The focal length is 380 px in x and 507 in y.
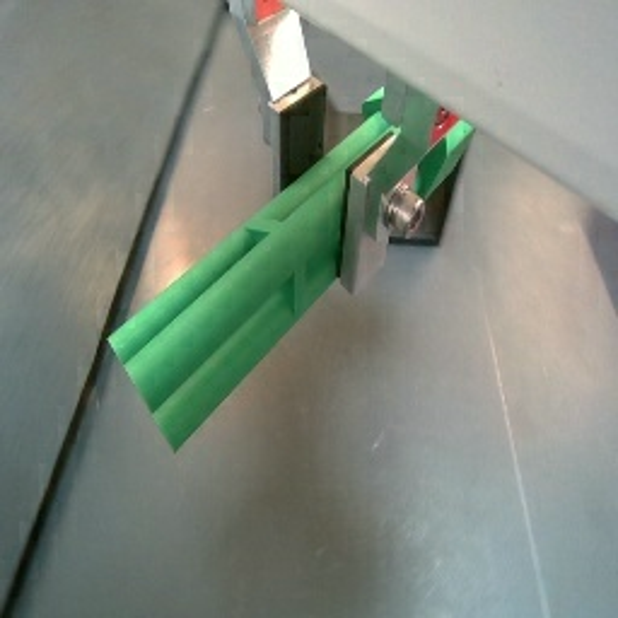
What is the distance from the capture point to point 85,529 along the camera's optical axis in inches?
7.66

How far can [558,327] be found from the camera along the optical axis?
0.245 m

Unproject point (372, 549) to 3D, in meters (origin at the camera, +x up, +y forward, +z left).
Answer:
(-0.089, 0.187, -0.035)

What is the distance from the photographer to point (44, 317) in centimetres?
21.8

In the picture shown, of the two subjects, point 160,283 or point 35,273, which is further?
point 160,283

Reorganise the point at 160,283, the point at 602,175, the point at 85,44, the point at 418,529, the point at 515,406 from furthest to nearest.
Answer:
the point at 85,44, the point at 160,283, the point at 515,406, the point at 418,529, the point at 602,175

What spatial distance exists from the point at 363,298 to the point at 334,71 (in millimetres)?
229

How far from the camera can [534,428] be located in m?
0.214

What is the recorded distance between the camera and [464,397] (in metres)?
0.224

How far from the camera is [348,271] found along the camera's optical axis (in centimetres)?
13.6

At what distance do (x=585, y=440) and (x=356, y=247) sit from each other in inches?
7.00

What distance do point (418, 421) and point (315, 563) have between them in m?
0.083

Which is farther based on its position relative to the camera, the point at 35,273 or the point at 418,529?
the point at 35,273

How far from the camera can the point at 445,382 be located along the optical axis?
228mm

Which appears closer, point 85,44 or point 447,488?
point 447,488

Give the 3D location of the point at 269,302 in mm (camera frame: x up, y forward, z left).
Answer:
(2, 115, 10)

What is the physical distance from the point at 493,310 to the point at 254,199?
0.189 m

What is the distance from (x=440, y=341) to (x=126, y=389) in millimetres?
198

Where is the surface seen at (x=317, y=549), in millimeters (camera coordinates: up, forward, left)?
(-89, 188, -8)

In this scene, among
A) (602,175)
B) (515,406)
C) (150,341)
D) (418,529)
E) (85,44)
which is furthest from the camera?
(85,44)

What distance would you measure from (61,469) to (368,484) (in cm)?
17.0

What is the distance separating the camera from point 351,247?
0.129 m

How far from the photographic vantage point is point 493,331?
0.801ft
